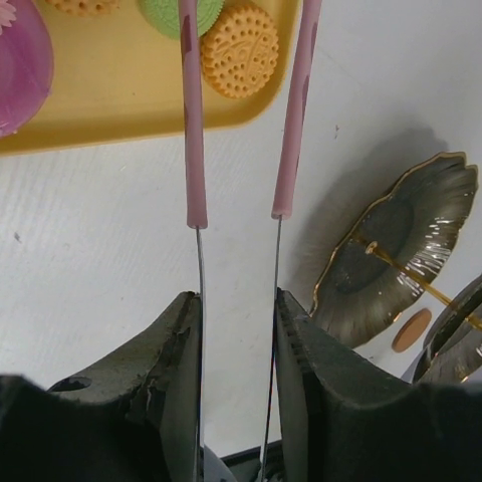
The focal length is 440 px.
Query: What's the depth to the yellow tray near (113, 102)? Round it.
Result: Approximately 9 inches.
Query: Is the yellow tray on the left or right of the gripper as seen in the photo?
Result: Left.
